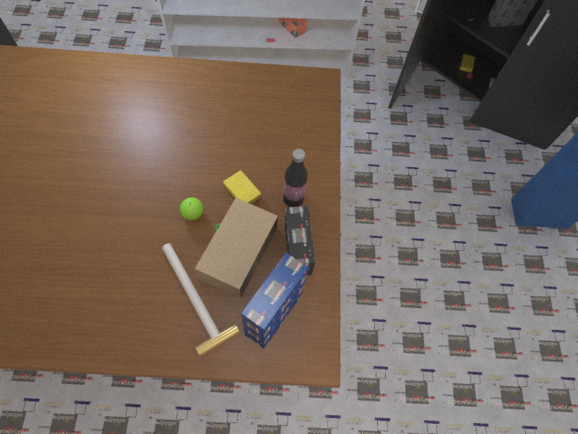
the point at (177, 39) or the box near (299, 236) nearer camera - The box near (299, 236).
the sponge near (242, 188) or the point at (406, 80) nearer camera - The sponge near (242, 188).
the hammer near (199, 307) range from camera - 1.19 m.
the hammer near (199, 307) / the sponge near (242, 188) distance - 0.35 m.
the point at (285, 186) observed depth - 1.29 m.
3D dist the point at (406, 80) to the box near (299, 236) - 1.44 m.
